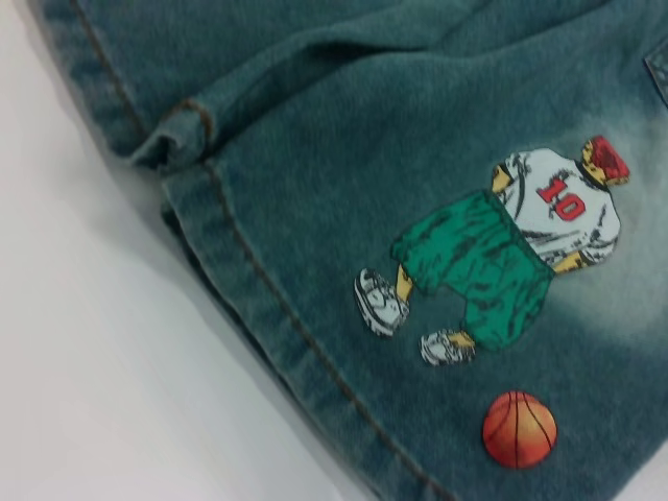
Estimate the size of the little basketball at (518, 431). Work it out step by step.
Real size: about 2.7 cm
Edges: (490, 408), (546, 454)
Size in pixels = sqrt((546 - 490)^2 + (454 - 408)^2) = 72 px
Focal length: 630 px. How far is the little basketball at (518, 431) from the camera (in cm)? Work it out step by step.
Distance from the camera = focal length * real size / size in pixels = 630 * 2.7 / 72 = 23.6 cm
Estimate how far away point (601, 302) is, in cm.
27.8
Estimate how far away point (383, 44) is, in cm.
26.2
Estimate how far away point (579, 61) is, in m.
0.309
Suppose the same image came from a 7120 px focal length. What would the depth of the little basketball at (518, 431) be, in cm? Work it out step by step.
Distance from the camera = focal length * real size / size in pixels = 7120 * 2.7 / 72 = 267.0 cm
